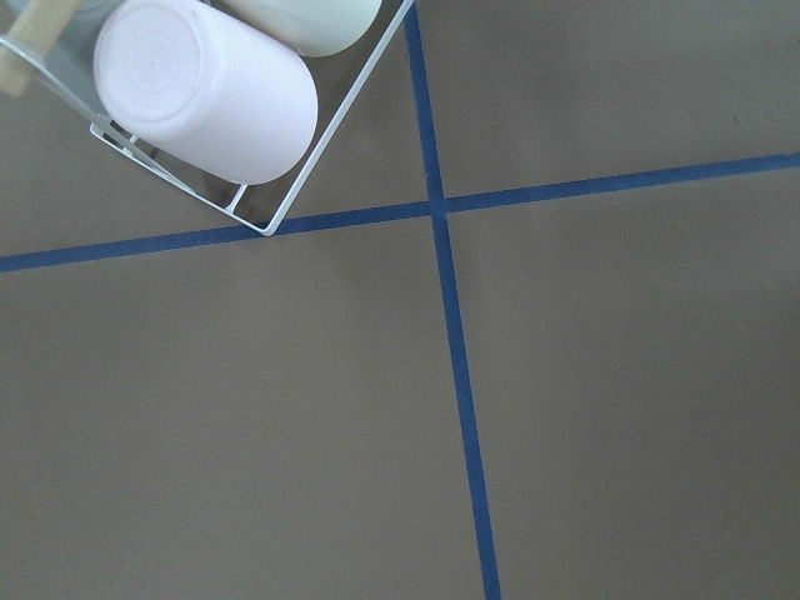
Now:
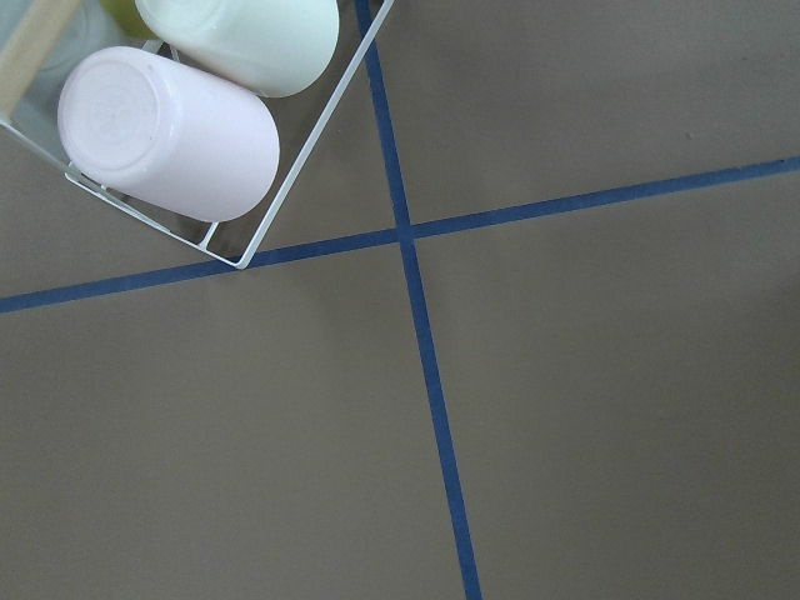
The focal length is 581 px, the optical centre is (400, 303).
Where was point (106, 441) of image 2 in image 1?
[124, 405]
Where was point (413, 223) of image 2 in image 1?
[446, 196]
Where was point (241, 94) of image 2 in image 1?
[282, 50]
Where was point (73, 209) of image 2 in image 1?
[96, 165]
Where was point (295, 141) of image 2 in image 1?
[330, 104]
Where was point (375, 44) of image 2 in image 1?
[415, 6]
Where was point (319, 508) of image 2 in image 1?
[337, 482]
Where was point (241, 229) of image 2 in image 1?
[270, 194]
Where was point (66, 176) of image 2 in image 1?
[91, 130]
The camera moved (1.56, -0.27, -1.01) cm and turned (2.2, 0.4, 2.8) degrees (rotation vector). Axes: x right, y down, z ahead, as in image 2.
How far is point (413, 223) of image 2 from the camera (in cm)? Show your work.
In image 1: (446, 196)
Lens distortion: small
Without the rotation = (446, 196) rotated by (-2.2, -0.4, -2.8) degrees = (437, 217)
Parallax in x = 437 - 413 = 24 px
Pixels from centre = 437 - 400 = 37 px
Depth = (focal length * move right - pixels from centre * move ahead) / parallax = (581 * 1.56 - 37 * (-1.01)) / 24 = (906.36 - (-37.37)) / 24 = 943.73 / 24 = 39.3 cm
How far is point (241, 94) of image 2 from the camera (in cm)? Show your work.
In image 1: (282, 50)
Lens distortion: small
Without the rotation = (282, 50) rotated by (-2.2, -0.4, -2.8) degrees = (268, 82)
Parallax in x = 268 - 241 = 27 px
Pixels from centre = 268 - 400 = -132 px
Depth = (focal length * move right - pixels from centre * move ahead) / parallax = (581 * 1.56 - (-132) * (-1.01)) / 27 = (906.36 - 133.32) / 27 = 773.04 / 27 = 28.6 cm
